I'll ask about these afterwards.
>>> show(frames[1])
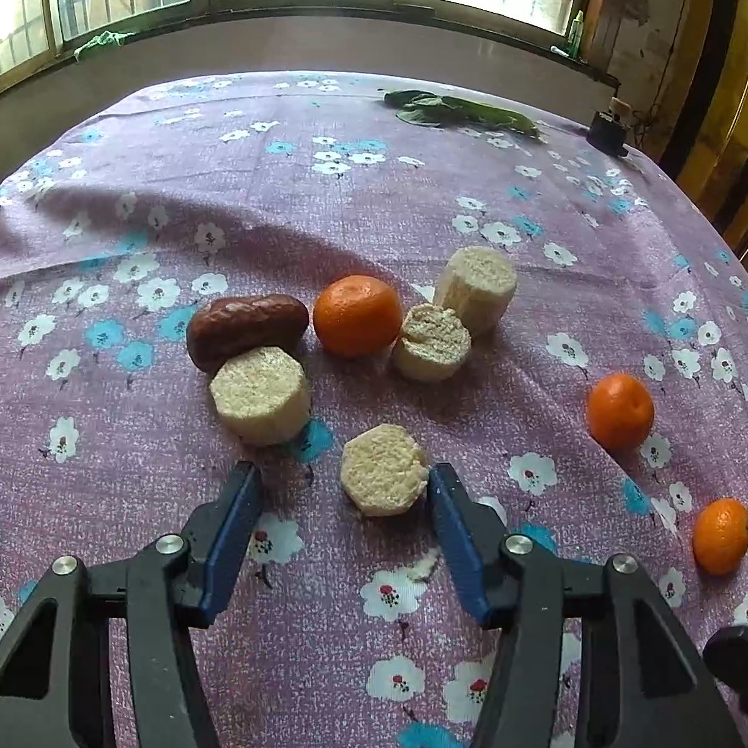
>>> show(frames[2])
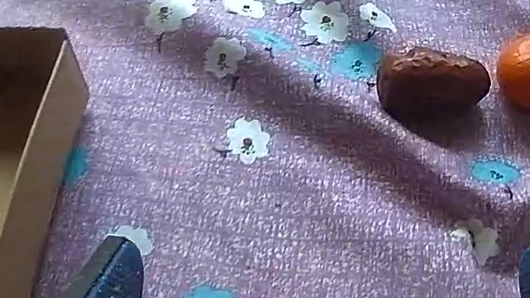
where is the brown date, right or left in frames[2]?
right
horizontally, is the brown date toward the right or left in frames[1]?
left
